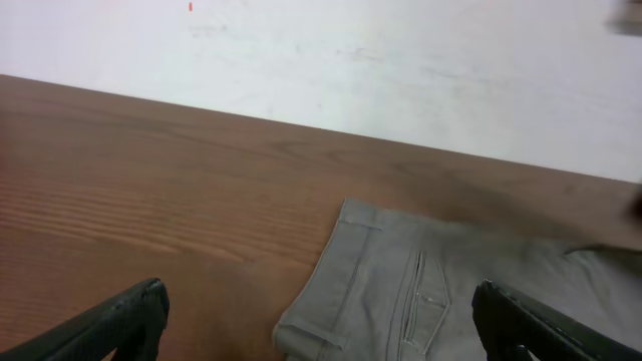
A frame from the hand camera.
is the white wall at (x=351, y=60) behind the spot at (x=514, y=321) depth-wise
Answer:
Yep
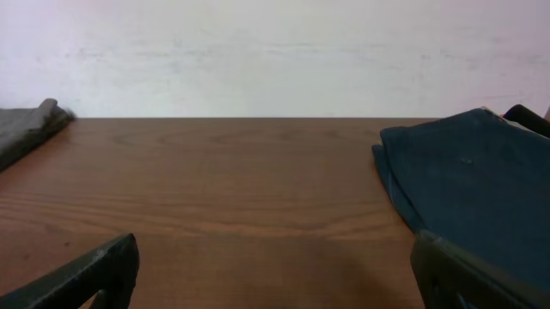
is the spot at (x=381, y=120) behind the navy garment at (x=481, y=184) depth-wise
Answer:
Yep
